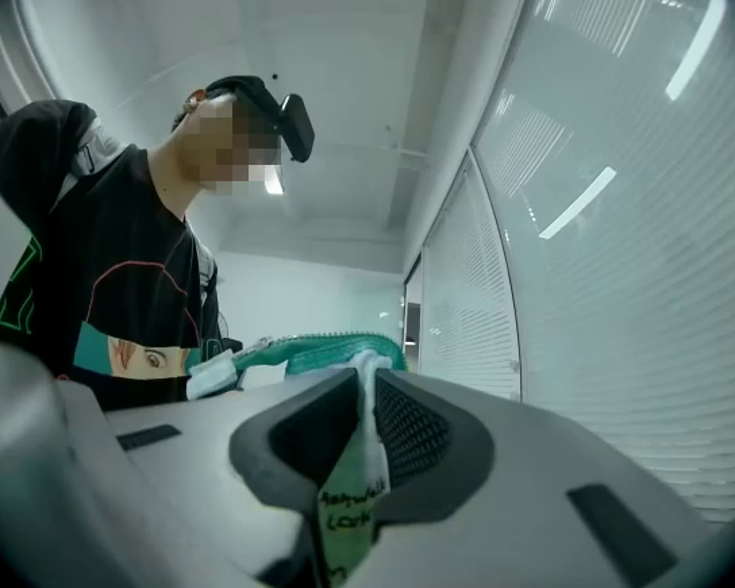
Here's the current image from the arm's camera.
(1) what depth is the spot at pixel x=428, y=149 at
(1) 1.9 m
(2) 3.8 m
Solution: 1
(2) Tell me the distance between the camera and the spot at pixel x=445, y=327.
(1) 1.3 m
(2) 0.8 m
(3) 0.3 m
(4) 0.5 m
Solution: 1
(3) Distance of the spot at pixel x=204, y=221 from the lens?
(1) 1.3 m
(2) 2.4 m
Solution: 2
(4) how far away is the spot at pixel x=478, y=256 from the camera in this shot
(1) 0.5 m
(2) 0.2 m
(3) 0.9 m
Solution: 3
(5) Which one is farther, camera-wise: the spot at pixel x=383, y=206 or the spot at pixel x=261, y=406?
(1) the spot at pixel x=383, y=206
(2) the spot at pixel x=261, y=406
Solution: 1
